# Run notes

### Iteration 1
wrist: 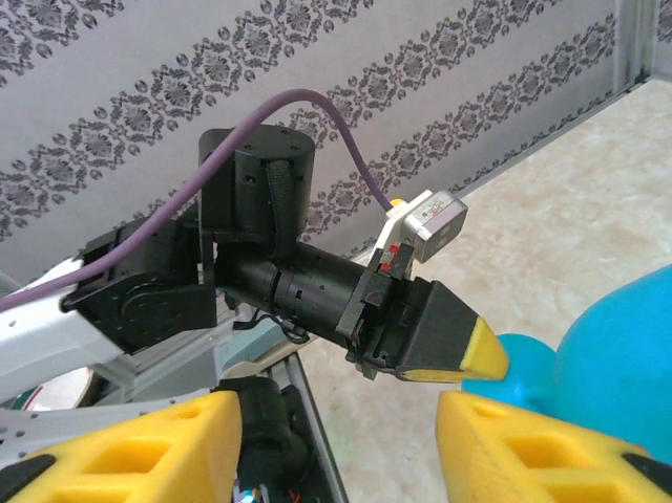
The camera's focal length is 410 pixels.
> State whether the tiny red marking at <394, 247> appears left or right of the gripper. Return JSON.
{"estimate": "right"}

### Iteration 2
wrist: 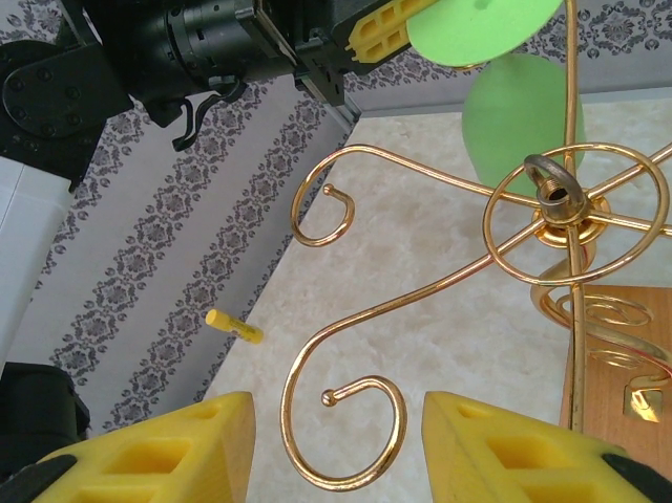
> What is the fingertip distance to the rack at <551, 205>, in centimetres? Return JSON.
{"estimate_cm": 9.5}

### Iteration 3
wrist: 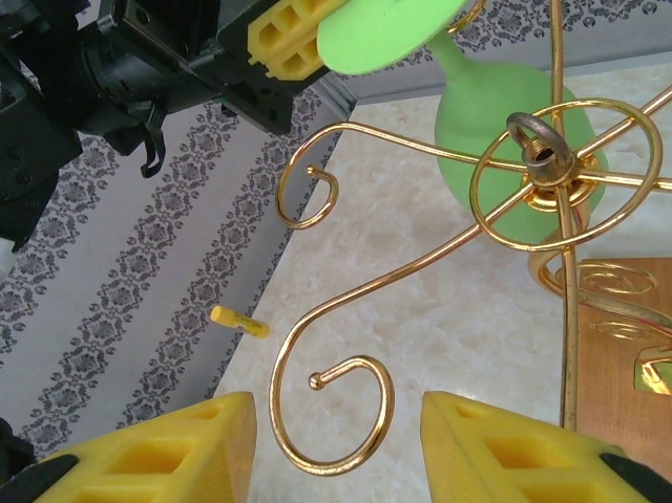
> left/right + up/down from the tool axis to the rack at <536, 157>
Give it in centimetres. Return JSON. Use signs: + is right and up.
{"right_cm": 6.4, "up_cm": 4.3}
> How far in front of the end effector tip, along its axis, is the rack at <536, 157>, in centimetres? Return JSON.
{"estimate_cm": 6.5}
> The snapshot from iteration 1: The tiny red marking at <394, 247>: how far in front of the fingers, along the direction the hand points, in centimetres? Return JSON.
{"estimate_cm": 16.5}
